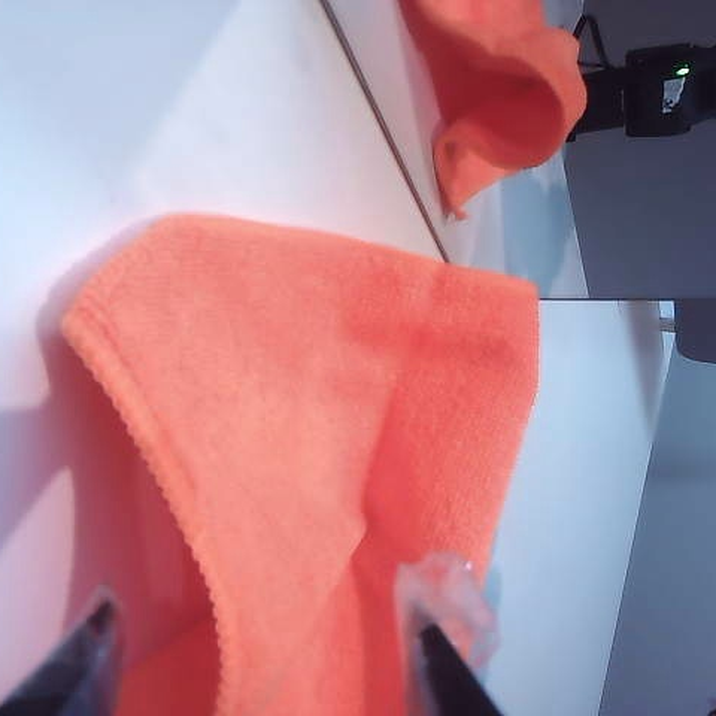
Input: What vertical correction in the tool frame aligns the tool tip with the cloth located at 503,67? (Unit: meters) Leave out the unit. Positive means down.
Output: -0.047
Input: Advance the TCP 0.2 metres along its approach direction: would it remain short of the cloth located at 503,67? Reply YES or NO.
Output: YES.
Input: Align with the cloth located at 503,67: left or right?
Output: right
